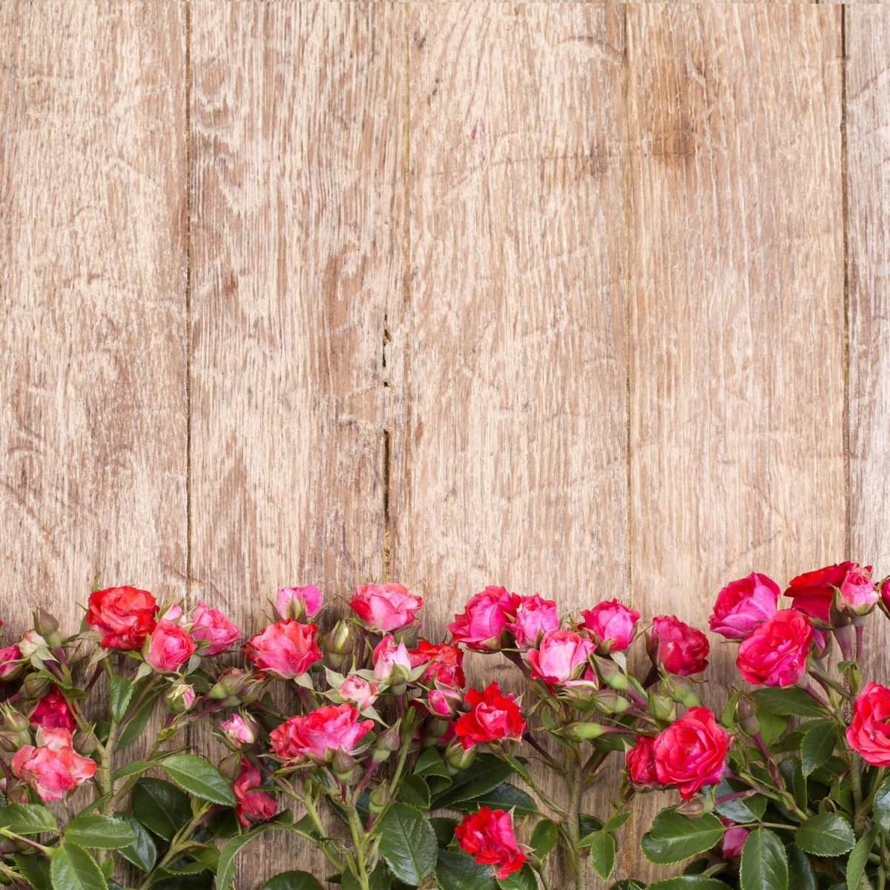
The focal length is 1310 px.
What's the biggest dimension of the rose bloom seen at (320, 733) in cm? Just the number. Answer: 5.1
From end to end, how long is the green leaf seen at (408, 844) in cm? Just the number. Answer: 4.2
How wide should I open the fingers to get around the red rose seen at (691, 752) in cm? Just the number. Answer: 4.3
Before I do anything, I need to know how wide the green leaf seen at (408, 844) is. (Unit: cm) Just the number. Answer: 2.9
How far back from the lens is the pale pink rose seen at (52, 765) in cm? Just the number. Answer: 63.5
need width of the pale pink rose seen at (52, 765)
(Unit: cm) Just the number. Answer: 4.1
